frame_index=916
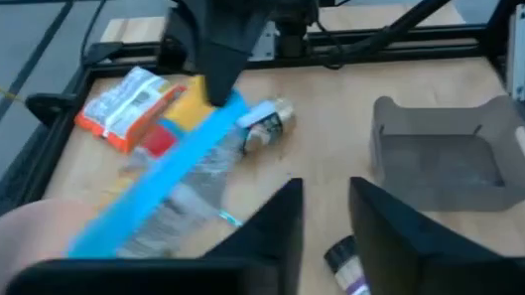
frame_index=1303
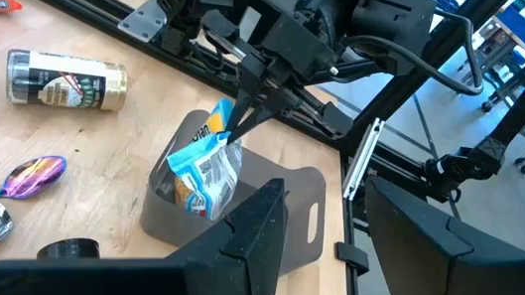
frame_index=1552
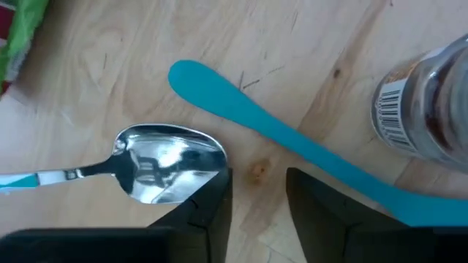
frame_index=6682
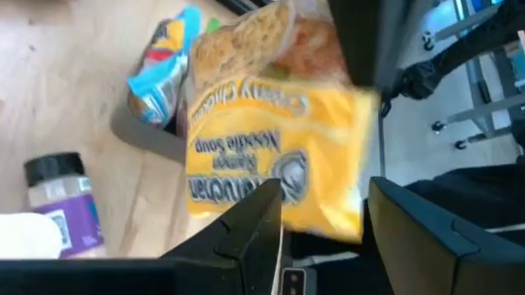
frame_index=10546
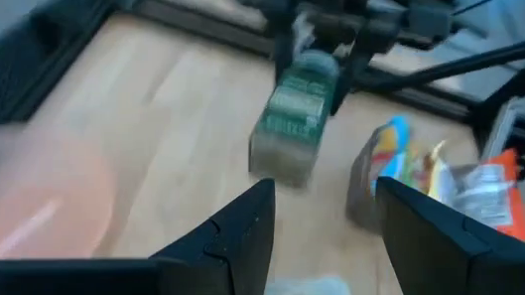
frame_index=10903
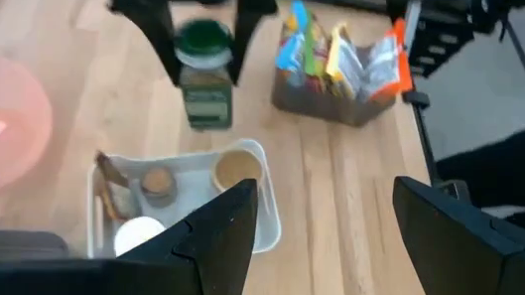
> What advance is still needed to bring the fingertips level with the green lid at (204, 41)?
15.4 centimetres
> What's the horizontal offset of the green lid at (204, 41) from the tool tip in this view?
left: 7.8 centimetres
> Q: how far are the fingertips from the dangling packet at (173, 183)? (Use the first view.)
9.5 centimetres
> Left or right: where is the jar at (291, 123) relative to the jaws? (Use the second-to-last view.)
left
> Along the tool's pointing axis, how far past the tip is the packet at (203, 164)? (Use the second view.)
17.0 centimetres
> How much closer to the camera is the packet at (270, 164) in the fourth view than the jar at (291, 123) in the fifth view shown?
7.3 centimetres
